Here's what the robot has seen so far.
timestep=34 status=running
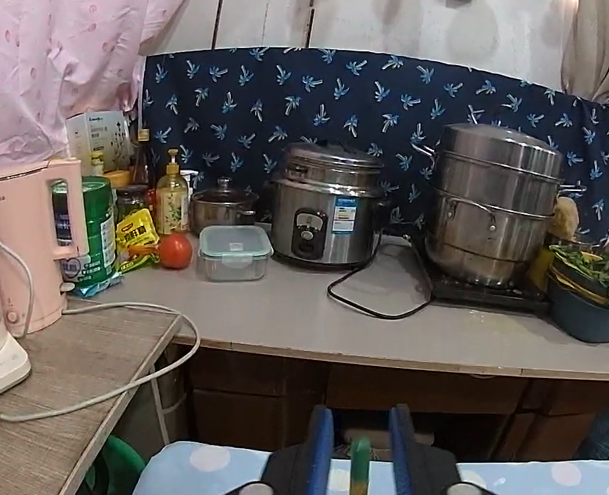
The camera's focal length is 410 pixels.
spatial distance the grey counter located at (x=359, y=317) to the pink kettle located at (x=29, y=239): 0.567 m
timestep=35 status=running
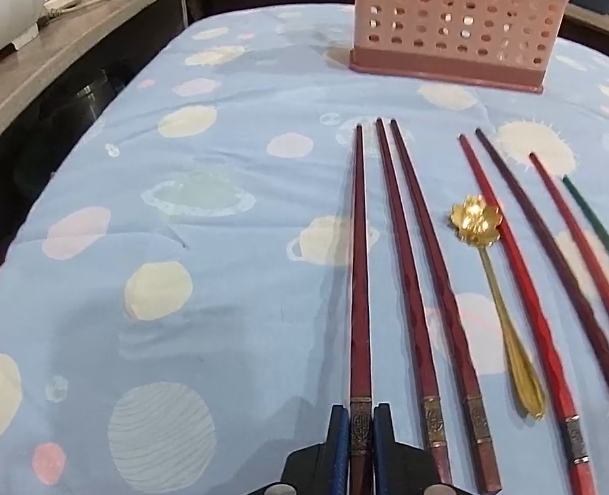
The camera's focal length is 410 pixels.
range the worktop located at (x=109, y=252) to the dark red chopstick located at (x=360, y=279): 0.135 m
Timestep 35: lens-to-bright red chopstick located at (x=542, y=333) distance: 0.154 m
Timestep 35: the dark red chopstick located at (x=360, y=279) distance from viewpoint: 0.181 m
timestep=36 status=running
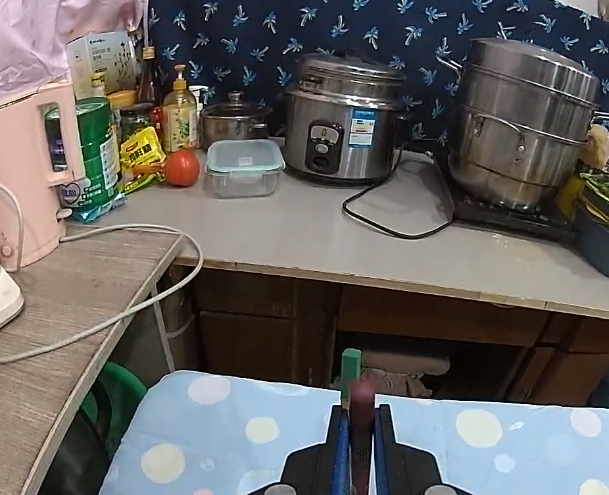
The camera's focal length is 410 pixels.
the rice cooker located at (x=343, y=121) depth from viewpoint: 0.759 m
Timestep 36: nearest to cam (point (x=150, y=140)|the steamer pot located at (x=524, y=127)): the steamer pot located at (x=524, y=127)
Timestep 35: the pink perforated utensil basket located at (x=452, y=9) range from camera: 0.277 m
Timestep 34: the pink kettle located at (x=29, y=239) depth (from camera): 0.499 m
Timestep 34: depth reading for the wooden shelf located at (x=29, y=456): 0.305 m
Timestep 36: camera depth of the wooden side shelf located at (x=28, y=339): 0.378 m
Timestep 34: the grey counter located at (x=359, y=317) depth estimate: 0.706 m
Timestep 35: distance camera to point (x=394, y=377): 0.150 m
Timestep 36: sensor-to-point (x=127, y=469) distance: 0.329 m
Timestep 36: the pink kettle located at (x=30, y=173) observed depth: 0.480 m
